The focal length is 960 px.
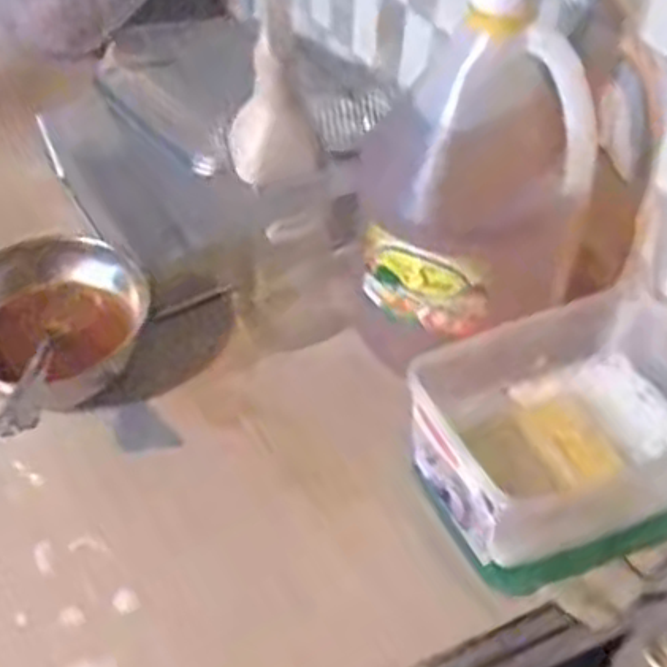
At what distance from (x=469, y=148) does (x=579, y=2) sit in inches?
4.78

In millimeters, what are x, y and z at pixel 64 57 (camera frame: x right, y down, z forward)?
(-283, -289, 999)

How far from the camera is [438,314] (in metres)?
0.64

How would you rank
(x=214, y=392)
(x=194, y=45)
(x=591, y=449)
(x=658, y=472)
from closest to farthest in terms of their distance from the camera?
(x=658, y=472) → (x=591, y=449) → (x=214, y=392) → (x=194, y=45)

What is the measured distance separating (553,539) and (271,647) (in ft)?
0.58

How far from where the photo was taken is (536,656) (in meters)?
0.59

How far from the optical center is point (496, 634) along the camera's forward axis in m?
0.59

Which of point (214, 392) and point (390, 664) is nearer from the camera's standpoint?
point (390, 664)

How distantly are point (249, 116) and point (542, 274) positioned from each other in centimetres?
21.1

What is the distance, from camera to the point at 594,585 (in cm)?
60.1

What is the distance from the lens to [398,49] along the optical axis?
803mm

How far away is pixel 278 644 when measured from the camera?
0.58m

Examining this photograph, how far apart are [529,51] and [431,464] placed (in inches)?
9.58

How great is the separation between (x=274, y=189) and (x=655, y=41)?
0.23 meters

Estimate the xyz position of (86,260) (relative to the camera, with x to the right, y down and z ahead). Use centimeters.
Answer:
(-18.8, -5.6, 72.0)

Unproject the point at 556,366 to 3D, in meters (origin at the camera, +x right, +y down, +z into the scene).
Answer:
(0.141, 0.023, 0.648)

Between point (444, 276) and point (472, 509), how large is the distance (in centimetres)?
14.5

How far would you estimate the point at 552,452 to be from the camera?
60.9cm

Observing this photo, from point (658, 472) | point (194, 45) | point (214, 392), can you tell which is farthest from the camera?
point (194, 45)

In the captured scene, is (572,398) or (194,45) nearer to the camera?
(572,398)

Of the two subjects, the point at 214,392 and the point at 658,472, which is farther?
the point at 214,392

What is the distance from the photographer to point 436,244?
627 millimetres

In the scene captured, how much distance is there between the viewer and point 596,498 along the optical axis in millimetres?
557
